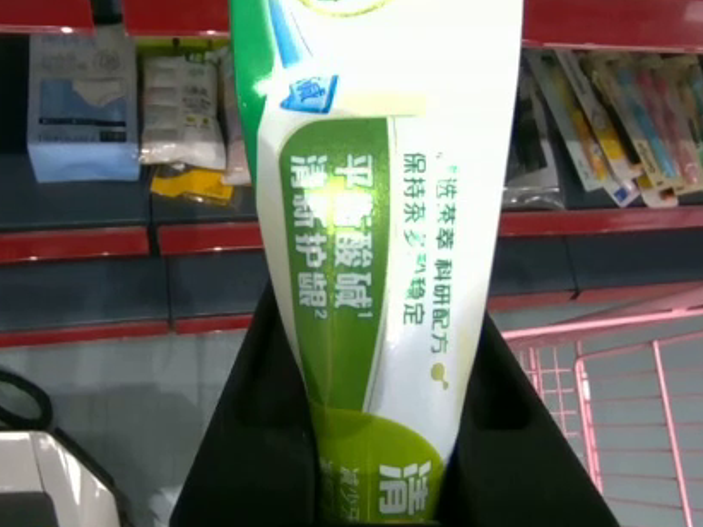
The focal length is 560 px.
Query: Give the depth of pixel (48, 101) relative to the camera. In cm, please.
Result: 63.2 cm
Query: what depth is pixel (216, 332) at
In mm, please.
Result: 1123 mm
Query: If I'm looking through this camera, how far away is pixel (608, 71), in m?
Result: 0.874 m
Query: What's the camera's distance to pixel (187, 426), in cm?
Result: 107.8 cm
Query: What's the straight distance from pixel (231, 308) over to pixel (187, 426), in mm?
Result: 257 mm
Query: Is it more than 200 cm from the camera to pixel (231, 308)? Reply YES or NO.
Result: NO
